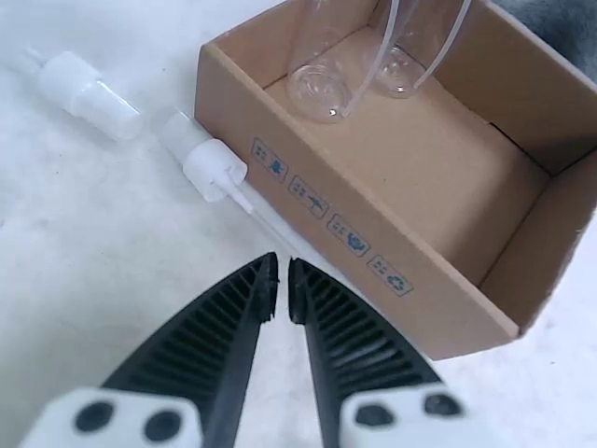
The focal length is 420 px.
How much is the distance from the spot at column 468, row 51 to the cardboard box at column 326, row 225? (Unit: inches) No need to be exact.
About 6 inches.

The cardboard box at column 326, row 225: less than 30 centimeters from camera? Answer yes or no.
Yes.

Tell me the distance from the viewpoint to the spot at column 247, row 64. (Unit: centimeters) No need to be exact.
About 20 centimeters.

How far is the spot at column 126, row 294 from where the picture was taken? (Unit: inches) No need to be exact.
About 7 inches.

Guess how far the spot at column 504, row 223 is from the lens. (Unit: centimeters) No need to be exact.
About 24 centimeters.

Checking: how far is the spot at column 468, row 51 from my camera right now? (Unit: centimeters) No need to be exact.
About 25 centimeters.

